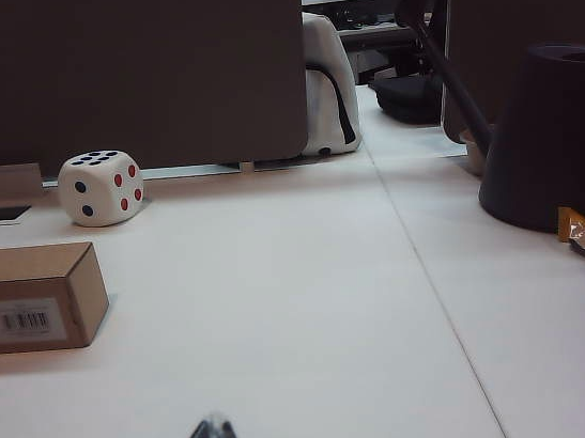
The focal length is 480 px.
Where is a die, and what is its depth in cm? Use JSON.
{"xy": [98, 182], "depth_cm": 60.5}
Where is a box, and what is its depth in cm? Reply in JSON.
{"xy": [36, 298], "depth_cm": 38.5}
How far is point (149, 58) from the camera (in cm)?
70.5
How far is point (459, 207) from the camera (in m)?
0.581
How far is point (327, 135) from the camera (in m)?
0.801
